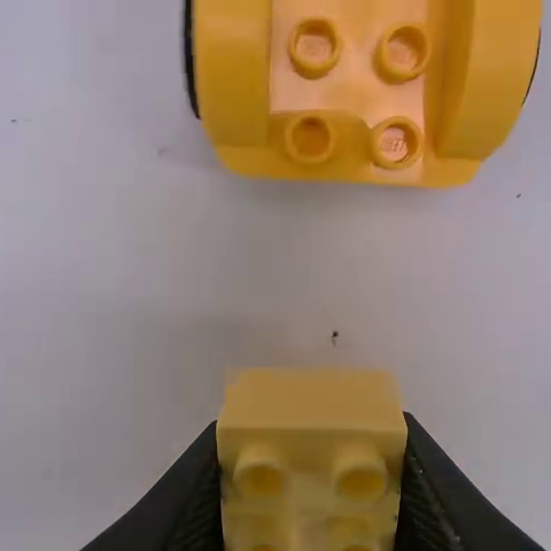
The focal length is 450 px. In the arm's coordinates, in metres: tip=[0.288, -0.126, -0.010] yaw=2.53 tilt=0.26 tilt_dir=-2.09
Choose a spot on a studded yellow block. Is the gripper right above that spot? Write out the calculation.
Studded yellow block: pixel (310, 464)
Where the gripper would land: (310, 442)
Gap right in the image: about 0.001 m
Gap up in the image: about 0.007 m (as if seen from straight overhead; perspective puts the point's pixel below the landing spot)
Image right, in the arm's axes = (cos(yaw), sin(yaw)) = (cos(2.53), sin(2.53)) = (-0.819, 0.574)
Image up, in the arm's axes = (-sin(yaw), cos(yaw)) = (-0.574, -0.819)
Move = gap right * image right + gap up * image up = 0.001 * (-0.819, 0.574) + 0.007 * (-0.574, -0.819) = (-0.005, -0.005) m
Goal = tip + move = (0.288, -0.126) + (-0.005, -0.005) = (0.283, -0.131) m
Distance to move = sqrt((-0.005)^2 + (-0.005)^2) = 0.007 m
Lined up (within 0.02 m)? 0.007 < 0.02, so yes
